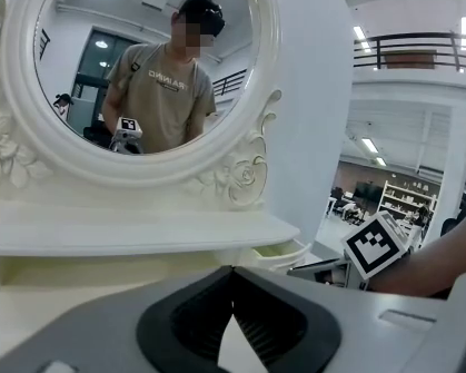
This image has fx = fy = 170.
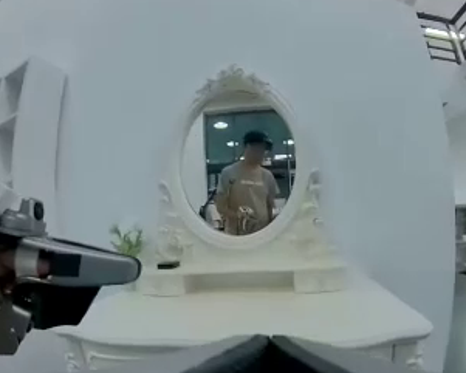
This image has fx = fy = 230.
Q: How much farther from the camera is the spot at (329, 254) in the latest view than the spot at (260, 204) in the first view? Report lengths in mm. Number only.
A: 320
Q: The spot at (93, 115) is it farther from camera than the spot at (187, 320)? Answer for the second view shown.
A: yes
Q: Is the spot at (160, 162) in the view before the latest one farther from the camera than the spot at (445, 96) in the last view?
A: no
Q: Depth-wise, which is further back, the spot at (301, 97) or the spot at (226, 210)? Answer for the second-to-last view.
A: spot at (301, 97)
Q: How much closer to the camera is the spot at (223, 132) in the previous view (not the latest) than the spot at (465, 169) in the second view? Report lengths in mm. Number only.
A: 1965
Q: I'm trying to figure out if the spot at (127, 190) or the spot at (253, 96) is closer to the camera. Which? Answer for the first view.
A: spot at (127, 190)
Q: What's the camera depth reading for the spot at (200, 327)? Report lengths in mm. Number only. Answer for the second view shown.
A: 530
